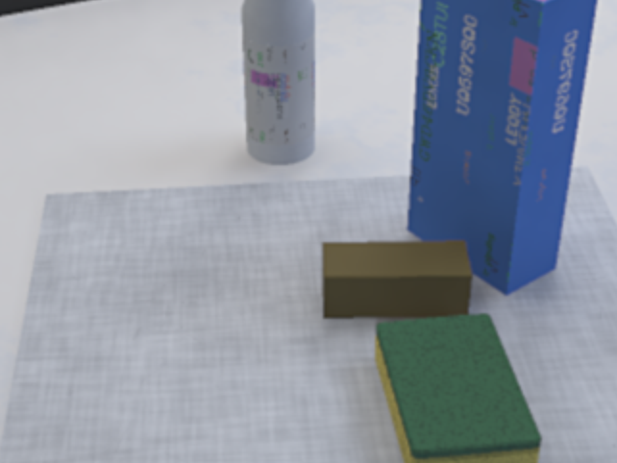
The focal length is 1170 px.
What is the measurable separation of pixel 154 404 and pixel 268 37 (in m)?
0.245

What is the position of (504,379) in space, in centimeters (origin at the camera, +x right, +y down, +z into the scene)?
(9.1, 6.9, 55.7)

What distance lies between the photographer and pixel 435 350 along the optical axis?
1.879 feet

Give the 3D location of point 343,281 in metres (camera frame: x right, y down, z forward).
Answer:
(0.018, 0.026, 0.614)

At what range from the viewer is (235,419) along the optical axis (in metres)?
0.568

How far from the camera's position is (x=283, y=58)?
0.712 meters

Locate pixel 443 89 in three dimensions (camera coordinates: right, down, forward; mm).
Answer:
(69, -74, 620)

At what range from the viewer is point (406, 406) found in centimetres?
54.2

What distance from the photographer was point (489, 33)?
0.578m

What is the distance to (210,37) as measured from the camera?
0.905m

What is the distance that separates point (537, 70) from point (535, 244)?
0.365 feet

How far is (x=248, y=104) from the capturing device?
743 millimetres

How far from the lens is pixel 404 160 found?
2.493 feet

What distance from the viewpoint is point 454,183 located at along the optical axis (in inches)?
25.26
